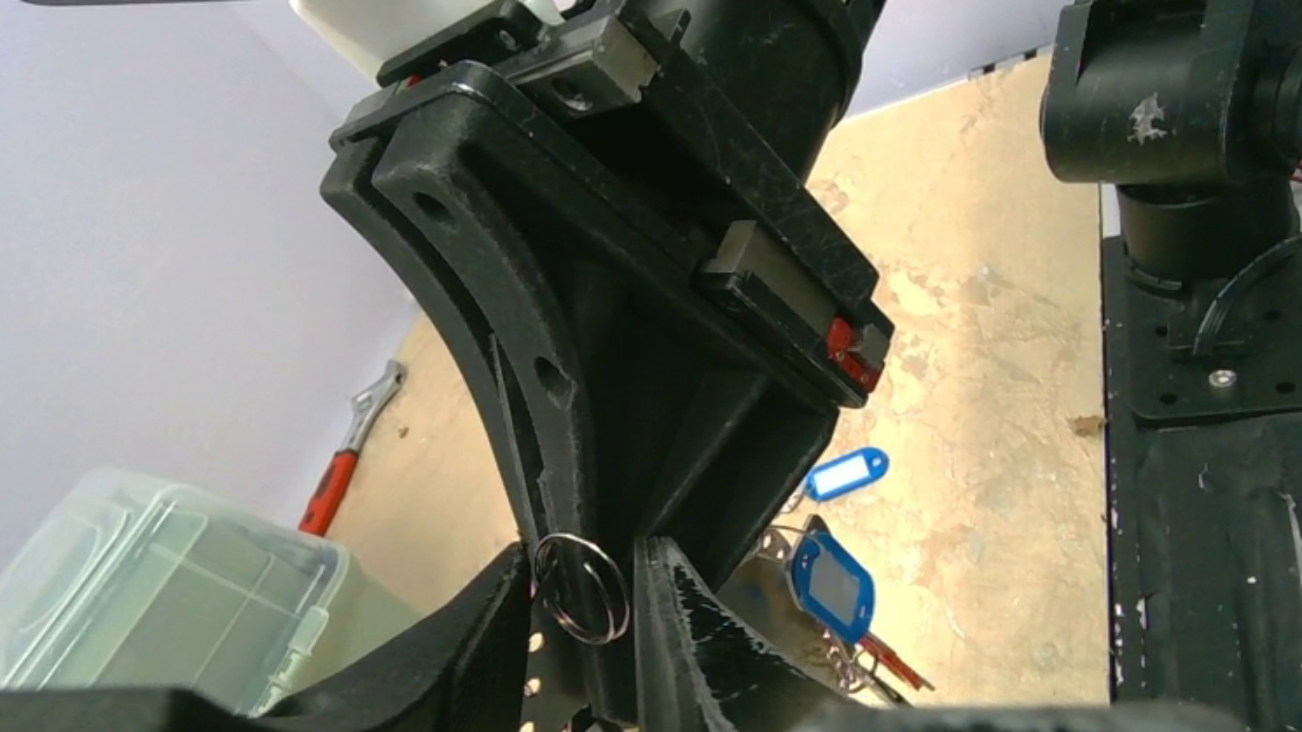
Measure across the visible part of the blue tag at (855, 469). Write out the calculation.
Physical size ≈ 4.8 cm
Endpoints: (806, 489), (888, 457)
Size in the image = √((888 - 806)² + (489 - 457)²) = 88 px
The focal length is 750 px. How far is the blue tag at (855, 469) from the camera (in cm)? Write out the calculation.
Depth = focal length · physical size / size in the image = 750 · 4.8 / 88 = 40.9 cm
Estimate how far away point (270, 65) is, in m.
0.81
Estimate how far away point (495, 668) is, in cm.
10.1
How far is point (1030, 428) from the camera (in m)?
0.38
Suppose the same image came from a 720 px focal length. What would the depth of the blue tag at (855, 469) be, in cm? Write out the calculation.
Depth = focal length · physical size / size in the image = 720 · 4.8 / 88 = 39.3 cm
